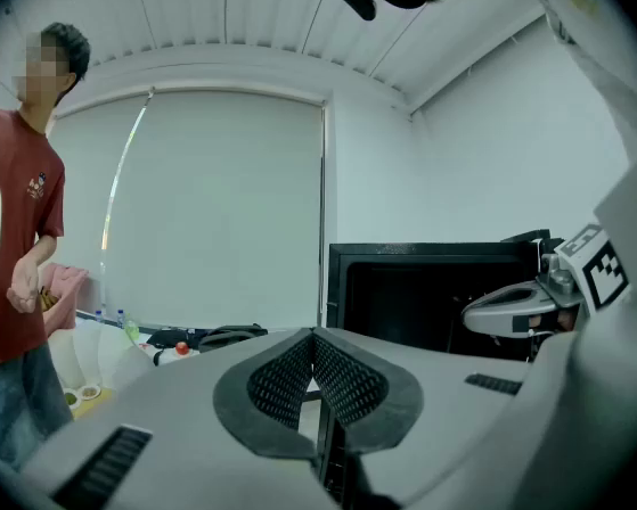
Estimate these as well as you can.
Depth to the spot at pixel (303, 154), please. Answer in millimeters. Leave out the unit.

1288

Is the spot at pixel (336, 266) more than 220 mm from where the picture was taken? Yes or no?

yes

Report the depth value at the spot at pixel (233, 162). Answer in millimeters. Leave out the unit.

1103

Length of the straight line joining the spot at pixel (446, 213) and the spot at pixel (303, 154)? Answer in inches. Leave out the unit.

53.7

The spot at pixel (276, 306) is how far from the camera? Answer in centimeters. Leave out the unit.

119.9

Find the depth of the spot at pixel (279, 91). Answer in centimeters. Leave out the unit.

118.8

